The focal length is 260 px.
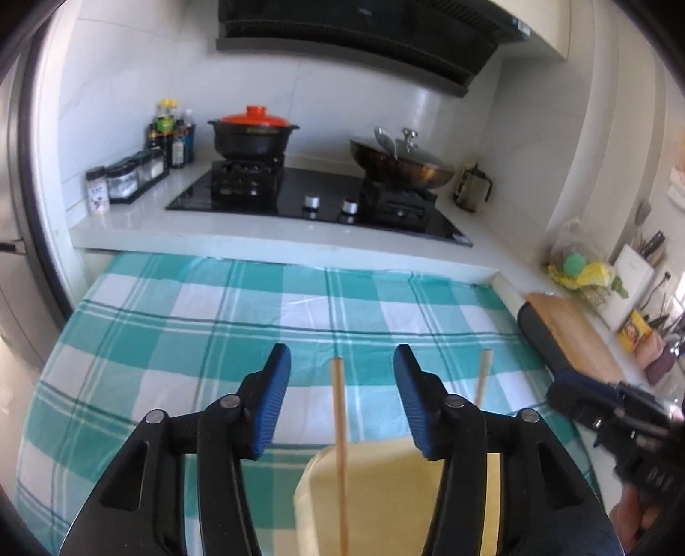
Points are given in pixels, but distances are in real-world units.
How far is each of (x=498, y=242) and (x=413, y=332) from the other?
54.7cm

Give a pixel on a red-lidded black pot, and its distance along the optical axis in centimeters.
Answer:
(253, 133), 52.8 centimeters

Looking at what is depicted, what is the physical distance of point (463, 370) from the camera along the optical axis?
0.369 metres

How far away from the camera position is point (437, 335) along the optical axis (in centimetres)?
42.4

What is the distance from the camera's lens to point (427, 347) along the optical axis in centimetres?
39.6

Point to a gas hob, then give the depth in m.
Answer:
(317, 201), 0.566 m

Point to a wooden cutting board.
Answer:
(574, 334)

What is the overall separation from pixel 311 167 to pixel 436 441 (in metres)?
0.957

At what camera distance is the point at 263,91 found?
0.717 meters

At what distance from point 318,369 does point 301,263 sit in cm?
22.3

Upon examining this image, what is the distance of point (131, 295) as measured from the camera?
340mm

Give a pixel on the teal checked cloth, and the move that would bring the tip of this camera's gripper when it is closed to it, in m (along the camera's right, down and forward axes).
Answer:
(214, 334), offset (-0.174, 0.036, 0.203)

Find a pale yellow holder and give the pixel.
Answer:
(385, 496)

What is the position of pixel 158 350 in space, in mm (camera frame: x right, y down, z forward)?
(-243, 90, 285)

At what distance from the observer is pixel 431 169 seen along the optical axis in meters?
0.585

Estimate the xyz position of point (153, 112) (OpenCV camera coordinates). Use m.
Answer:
(-0.624, -0.570, 0.572)

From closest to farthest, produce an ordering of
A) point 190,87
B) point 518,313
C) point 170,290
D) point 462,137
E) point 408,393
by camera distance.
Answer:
point 408,393, point 170,290, point 518,313, point 190,87, point 462,137

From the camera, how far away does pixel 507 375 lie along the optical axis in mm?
372

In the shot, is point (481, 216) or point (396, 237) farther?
point (481, 216)

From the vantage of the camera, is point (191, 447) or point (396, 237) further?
point (396, 237)

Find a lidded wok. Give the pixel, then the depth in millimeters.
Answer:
(403, 163), 562 millimeters

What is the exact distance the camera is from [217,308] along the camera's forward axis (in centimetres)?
37.0

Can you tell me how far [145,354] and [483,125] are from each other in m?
1.276
